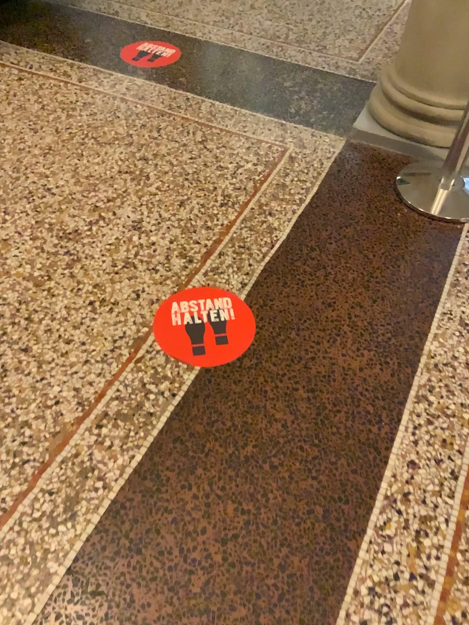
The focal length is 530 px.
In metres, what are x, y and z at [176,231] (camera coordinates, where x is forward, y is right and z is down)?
(1.82, -0.20, -0.28)

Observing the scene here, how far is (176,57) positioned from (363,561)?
95.9 inches

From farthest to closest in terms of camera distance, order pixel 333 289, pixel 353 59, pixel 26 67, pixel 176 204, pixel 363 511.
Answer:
1. pixel 353 59
2. pixel 26 67
3. pixel 176 204
4. pixel 333 289
5. pixel 363 511

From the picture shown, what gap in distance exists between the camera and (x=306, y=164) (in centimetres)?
211

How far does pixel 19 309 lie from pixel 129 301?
1.04 ft

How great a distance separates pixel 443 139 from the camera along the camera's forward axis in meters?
2.06

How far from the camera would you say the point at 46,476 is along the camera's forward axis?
4.08 feet

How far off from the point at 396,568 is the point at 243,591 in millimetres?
330

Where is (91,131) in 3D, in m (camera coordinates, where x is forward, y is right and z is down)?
(2.19, -0.59, -0.74)

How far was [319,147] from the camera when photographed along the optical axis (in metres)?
2.19

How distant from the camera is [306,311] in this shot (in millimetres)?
1600

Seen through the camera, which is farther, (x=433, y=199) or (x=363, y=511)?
(x=433, y=199)

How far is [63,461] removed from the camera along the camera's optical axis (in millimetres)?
1269

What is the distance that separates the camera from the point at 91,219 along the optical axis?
183cm

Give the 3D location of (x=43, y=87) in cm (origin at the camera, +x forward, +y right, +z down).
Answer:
(242, -87, -103)

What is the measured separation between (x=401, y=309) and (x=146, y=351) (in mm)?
771

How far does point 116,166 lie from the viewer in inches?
80.4

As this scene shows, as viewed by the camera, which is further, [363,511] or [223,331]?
[223,331]

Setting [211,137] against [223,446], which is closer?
[223,446]

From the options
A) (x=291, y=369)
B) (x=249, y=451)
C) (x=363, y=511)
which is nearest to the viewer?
(x=363, y=511)

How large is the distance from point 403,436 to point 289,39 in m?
2.35

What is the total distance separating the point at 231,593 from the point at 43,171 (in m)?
1.59

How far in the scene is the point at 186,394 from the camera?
1.41 meters
